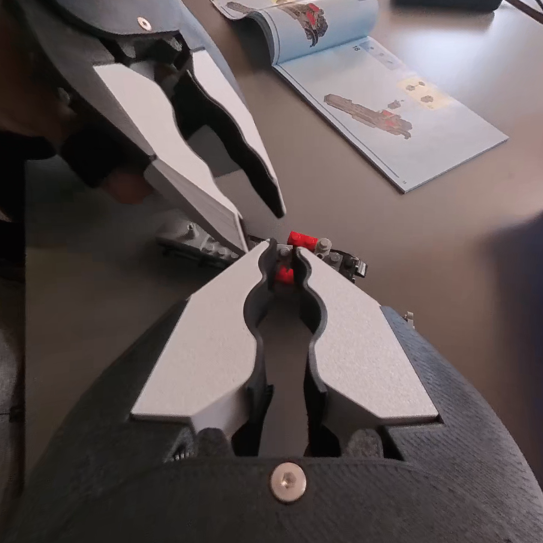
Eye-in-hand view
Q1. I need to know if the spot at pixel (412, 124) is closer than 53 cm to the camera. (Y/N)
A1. Y

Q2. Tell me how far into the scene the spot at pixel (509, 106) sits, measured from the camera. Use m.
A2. The camera is separated from the spot at pixel (509, 106) by 0.277 m.

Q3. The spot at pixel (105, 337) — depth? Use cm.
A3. Along the camera's viewing axis, the spot at pixel (105, 337) is 17.6 cm out.

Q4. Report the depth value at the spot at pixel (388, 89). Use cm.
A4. The spot at pixel (388, 89) is at a depth of 28.9 cm.

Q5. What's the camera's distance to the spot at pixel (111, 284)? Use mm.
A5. Along the camera's viewing axis, the spot at pixel (111, 284) is 192 mm out.

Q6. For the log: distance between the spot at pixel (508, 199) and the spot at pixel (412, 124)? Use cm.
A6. In the real scene, the spot at pixel (508, 199) and the spot at pixel (412, 124) are separated by 10.2 cm, point to point.

